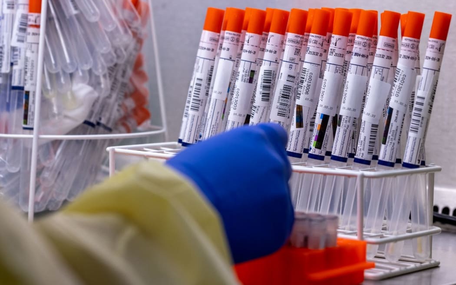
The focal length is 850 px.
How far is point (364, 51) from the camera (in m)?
0.685
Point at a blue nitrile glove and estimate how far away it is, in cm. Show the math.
Position in the image: (245, 186)
Opposite edges: (224, 133), (271, 252)
Span in the image = √((271 − 224)² + (252 − 133)²) = 128 px
Physical span ≈ 7.8 cm
Distance = focal length × physical span ÷ span in the image = 850 × 7.8 ÷ 128 = 51.8 cm
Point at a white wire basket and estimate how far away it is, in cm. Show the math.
Position in the image: (344, 172)
Opposite edges: (107, 149), (437, 233)
Span in the image = √((437 − 107)² + (233 − 149)²) = 341 px
Physical span ≈ 26.8 cm
Distance = focal length × physical span ÷ span in the image = 850 × 26.8 ÷ 341 = 66.8 cm
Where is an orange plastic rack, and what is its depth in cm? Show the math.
Position in the image: (308, 266)
Opposite edges: (237, 273), (373, 263)
Span in the image = √((373 − 237)² + (273 − 263)²) = 136 px
Physical span ≈ 9.5 cm
Distance = focal length × physical span ÷ span in the image = 850 × 9.5 ÷ 136 = 59.4 cm
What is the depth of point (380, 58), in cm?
68.0
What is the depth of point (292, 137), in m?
0.701
